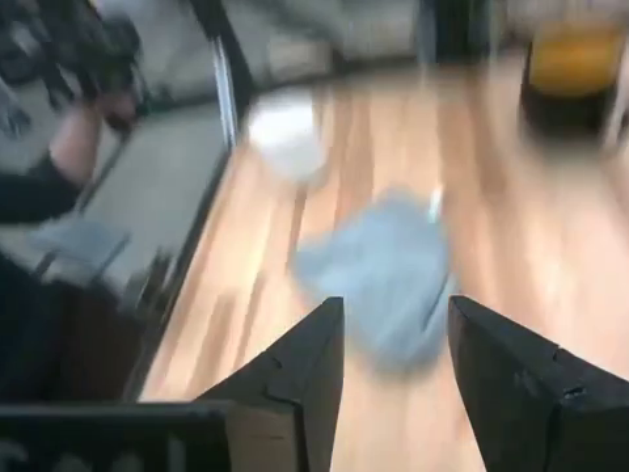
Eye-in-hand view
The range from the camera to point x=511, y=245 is 42.9 cm.
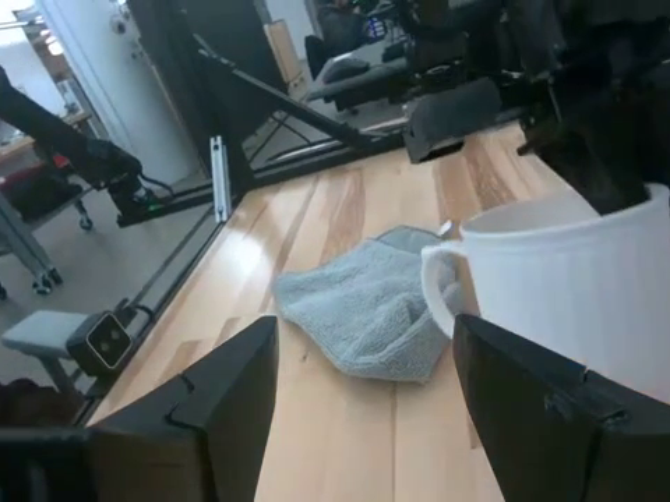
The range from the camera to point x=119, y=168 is 83.0 cm.
